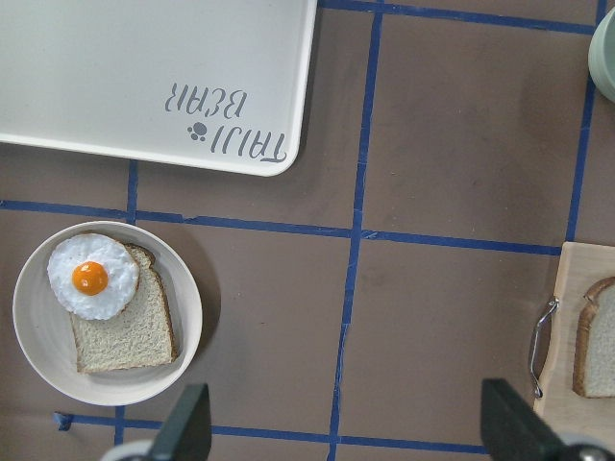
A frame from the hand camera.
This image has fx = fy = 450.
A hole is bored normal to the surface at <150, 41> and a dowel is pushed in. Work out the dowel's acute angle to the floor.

~90°.

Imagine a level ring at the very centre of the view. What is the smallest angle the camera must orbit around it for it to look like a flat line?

~84°.

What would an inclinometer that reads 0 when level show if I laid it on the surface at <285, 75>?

~0°.

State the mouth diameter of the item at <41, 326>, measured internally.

~189 mm.

